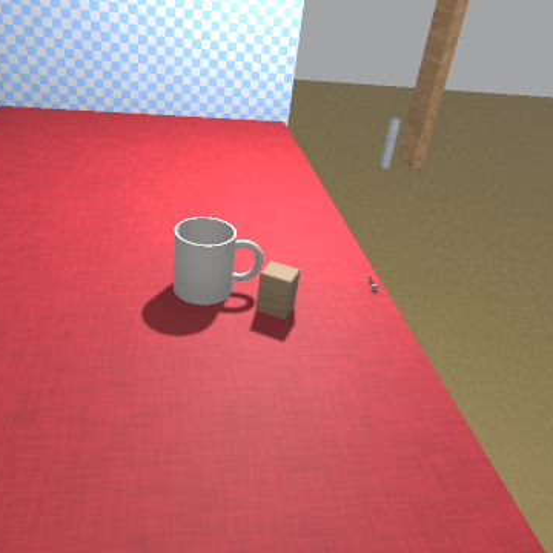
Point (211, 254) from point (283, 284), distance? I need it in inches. 3.7 inches
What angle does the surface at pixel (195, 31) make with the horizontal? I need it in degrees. 90°
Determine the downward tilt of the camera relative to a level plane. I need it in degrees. 32°
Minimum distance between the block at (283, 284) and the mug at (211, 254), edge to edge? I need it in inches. 0.5 inches
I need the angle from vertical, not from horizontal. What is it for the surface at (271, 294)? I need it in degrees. 0°
